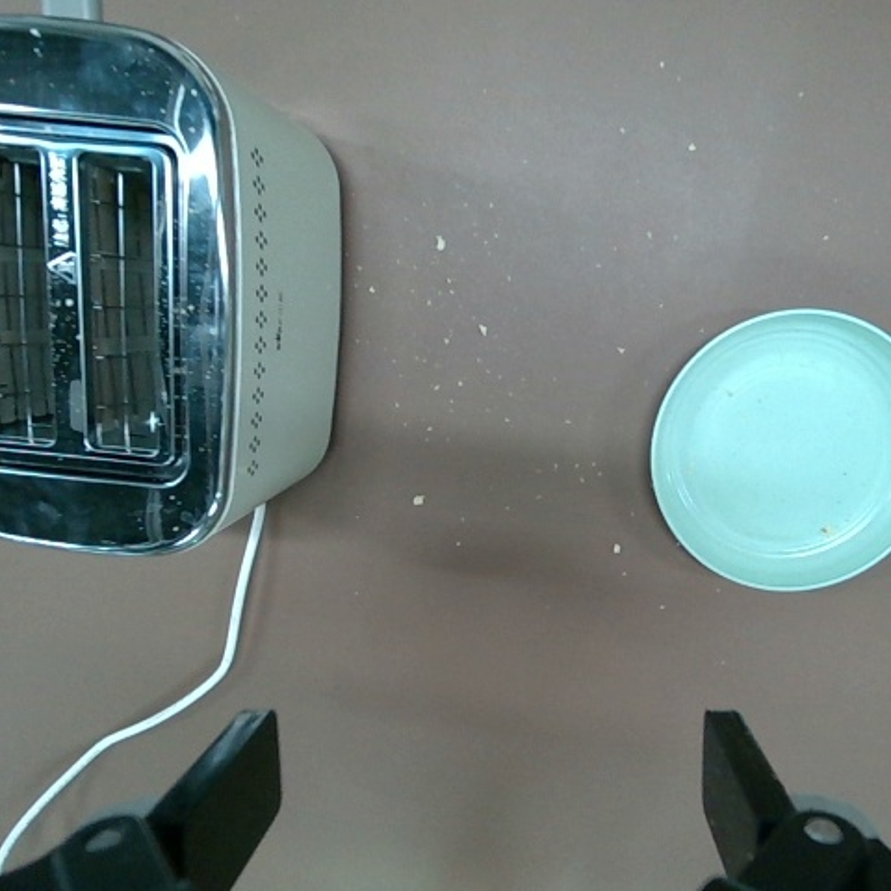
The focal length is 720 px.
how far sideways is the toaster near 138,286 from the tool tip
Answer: left by 20 cm
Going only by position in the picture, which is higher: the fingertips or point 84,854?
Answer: the fingertips
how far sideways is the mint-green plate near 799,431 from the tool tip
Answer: right by 19 cm
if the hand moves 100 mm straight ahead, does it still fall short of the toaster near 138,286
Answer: yes
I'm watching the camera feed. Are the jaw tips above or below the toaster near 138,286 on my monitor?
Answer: below
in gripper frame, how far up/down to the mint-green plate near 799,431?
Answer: up by 5 cm
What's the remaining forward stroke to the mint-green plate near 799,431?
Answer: 35 cm
